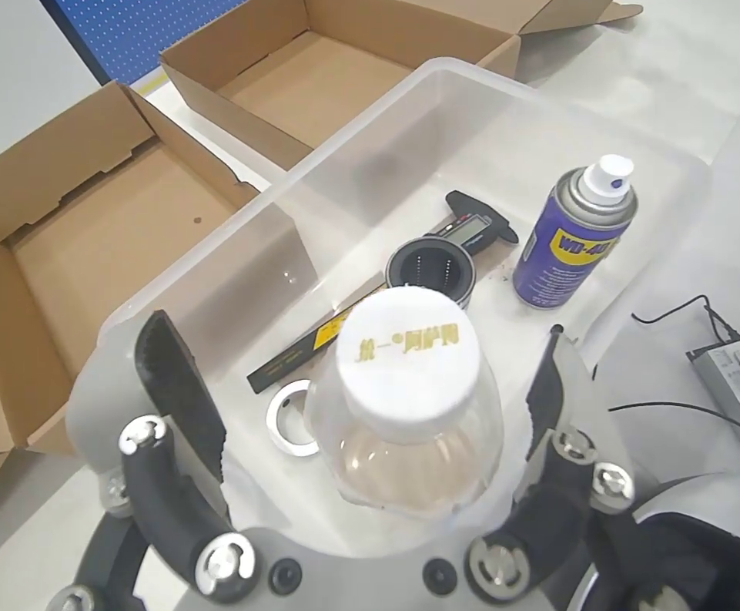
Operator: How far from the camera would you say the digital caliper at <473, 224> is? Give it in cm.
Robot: 29cm, roughly.
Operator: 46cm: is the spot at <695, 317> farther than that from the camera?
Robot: Yes.
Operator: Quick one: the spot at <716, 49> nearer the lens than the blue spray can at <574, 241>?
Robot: No.
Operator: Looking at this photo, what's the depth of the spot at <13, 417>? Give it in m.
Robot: Roughly 0.21m from the viewpoint.
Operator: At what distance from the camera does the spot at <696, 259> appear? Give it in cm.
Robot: 105cm or so.
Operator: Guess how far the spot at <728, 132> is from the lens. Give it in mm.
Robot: About 334mm from the camera.
